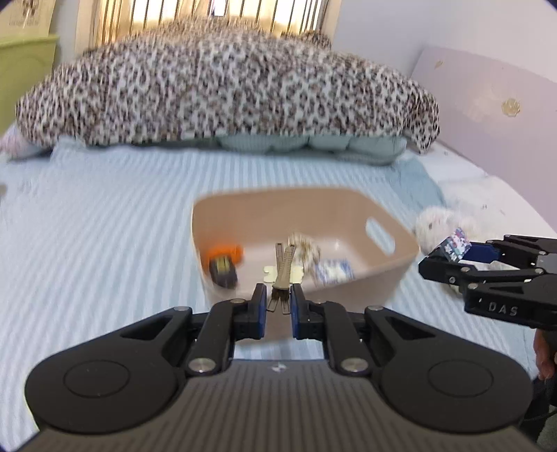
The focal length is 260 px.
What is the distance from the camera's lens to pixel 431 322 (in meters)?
0.36

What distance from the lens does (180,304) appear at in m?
0.33

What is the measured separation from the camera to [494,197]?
653 millimetres

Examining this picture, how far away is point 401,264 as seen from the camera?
0.30 m

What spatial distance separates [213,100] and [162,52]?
253 millimetres

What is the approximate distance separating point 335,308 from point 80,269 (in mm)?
407

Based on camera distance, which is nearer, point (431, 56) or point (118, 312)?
point (118, 312)

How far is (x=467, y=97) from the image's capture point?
2.968 ft

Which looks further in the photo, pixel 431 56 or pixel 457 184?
pixel 431 56

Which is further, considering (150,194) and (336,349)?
(150,194)

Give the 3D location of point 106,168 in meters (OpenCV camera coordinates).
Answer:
(-0.470, -0.159, 0.576)

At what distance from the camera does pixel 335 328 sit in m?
0.08

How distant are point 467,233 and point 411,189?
0.37 meters

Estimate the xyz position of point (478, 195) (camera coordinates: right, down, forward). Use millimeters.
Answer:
(645, -103, 660)

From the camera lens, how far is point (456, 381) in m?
0.04

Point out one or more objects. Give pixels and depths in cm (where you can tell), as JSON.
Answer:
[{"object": "leopard-print blanket", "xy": [223, 87], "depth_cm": 63.8}, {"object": "bed", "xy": [104, 216], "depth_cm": 43.1}, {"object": "grey-beige hair clip", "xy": [283, 275]}, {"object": "beige plastic basket", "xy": [390, 275], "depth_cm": 30.3}]

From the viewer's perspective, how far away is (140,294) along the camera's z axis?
32.3 cm

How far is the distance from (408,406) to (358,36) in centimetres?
157.7
